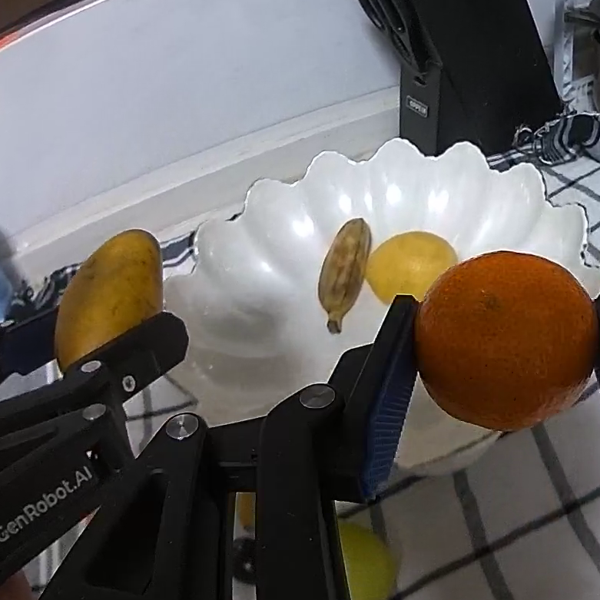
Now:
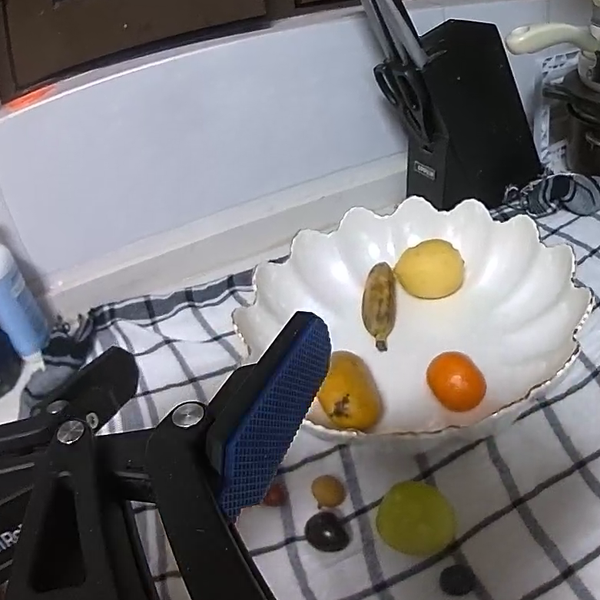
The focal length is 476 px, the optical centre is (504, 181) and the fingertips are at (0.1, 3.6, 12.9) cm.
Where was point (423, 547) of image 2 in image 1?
[361, 594]
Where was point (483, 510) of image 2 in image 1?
[437, 558]
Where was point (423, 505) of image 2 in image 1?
[358, 544]
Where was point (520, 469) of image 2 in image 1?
[492, 508]
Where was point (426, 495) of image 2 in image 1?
[363, 533]
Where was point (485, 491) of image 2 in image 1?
[443, 533]
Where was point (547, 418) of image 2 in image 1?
[536, 440]
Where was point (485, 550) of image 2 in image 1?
out of view
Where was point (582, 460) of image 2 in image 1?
[574, 501]
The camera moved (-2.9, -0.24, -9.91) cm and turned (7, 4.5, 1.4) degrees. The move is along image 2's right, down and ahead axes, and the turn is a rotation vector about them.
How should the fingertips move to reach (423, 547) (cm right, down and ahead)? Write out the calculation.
Same point in image 1: (361, 594)
Lens distortion: too large to triangulate
Depth by eye ≈ 20.8 cm
Right of the camera ≈ -4.6 cm
Down from the camera ≈ 20.8 cm
From the fingertips = (right, down, depth) − fingertips = (-4.6, 20.8, 20.8) − (0.1, 3.6, 12.9) = (-4.7, 17.2, 7.9) cm
Between the fingers? no
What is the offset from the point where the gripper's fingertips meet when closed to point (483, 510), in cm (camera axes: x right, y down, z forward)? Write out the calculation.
Same point in image 1: (437, 558)
Lens distortion: too large to triangulate
Depth by eye ≈ 25.4 cm
Right of the camera ≈ -1.4 cm
Down from the camera ≈ 21.3 cm
From the fingertips = (right, down, depth) − fingertips = (-1.4, 21.3, 25.4) − (0.1, 3.6, 12.9) = (-1.5, 17.7, 12.5) cm
Between the fingers? no
